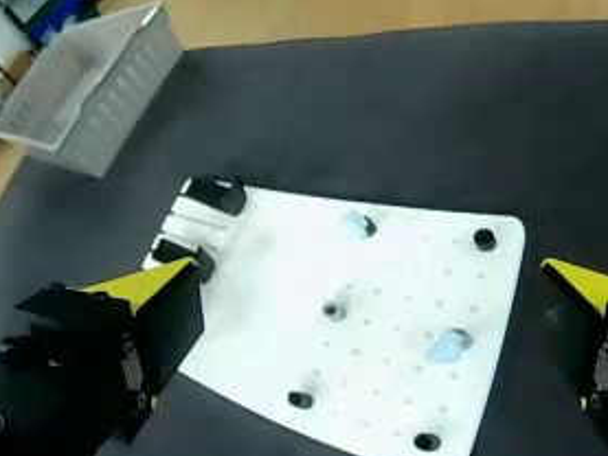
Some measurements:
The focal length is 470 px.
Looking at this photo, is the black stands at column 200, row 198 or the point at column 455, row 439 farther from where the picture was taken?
The black stands at column 200, row 198
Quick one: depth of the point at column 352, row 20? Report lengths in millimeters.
1672 mm
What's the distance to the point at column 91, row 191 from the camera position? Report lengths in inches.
20.9 in
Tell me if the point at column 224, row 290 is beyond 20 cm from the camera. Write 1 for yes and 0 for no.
1
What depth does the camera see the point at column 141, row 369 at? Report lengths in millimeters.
89 mm
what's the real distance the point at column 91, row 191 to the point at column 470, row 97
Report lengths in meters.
0.445 m
